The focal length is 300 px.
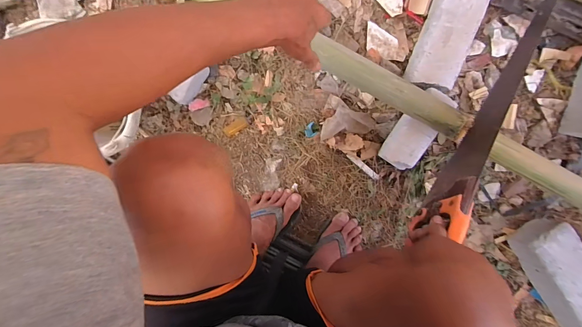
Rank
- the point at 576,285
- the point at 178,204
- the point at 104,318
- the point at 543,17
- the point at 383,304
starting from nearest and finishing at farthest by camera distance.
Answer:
the point at 104,318 → the point at 178,204 → the point at 383,304 → the point at 543,17 → the point at 576,285

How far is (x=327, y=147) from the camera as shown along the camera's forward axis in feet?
2.394

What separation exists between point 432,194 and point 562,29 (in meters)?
0.485

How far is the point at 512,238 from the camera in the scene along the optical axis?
0.698m

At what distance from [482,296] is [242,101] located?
2.089 feet

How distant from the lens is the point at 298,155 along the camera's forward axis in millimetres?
729

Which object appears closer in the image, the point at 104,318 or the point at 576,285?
the point at 104,318

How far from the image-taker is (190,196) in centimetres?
25.4

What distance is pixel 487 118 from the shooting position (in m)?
0.518

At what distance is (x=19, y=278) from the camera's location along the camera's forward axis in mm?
141

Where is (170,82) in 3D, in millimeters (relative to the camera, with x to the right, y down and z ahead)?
(-106, -71, 275)

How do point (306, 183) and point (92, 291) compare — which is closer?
point (92, 291)

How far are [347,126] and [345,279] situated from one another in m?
0.404

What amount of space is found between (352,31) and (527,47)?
0.354 metres

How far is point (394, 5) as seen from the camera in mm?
678

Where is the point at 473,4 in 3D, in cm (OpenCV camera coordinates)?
(37.5, -32.7, 60.3)

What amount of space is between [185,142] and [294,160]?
1.557ft

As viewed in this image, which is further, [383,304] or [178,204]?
[383,304]

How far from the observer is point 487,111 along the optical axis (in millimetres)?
526

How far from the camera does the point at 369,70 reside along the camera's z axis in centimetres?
57.7

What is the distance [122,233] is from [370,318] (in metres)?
0.272

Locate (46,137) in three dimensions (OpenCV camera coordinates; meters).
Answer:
(-0.141, -0.015, 0.183)

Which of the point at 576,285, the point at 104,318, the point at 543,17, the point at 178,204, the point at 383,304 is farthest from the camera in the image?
the point at 576,285
